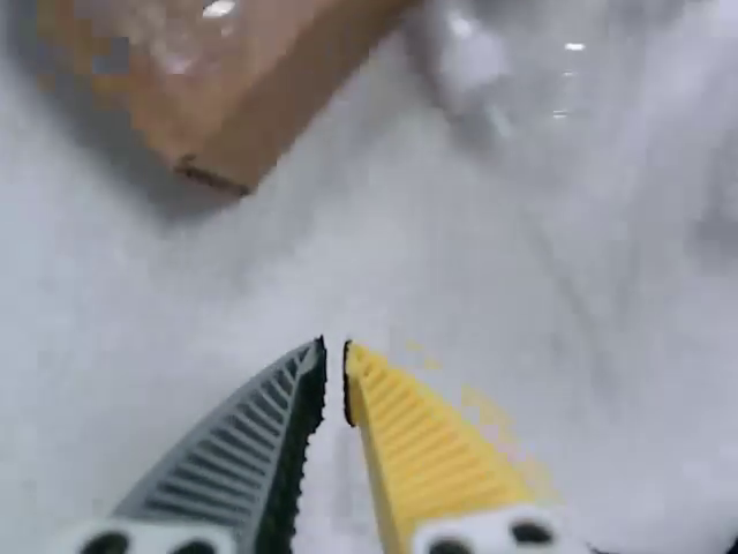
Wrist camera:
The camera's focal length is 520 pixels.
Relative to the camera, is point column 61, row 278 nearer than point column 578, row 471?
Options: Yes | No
No

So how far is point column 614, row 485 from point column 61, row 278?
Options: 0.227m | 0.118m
0.227m

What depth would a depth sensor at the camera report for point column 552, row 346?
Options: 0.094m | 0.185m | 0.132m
0.185m

